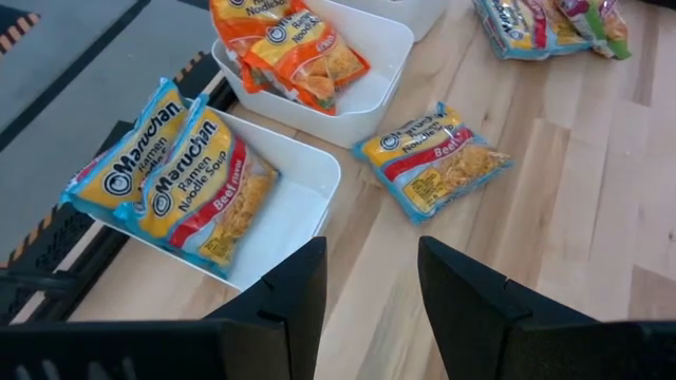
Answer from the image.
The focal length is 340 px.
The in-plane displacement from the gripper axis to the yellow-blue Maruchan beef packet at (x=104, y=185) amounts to 20.0 centimeters to the left and 3.1 centimeters down.
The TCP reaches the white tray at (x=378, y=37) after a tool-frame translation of 3.4 centimeters to the right, 9.2 centimeters up and 35.6 centimeters forward.
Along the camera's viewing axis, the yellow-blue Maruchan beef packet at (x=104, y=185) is 27.0 centimeters out.
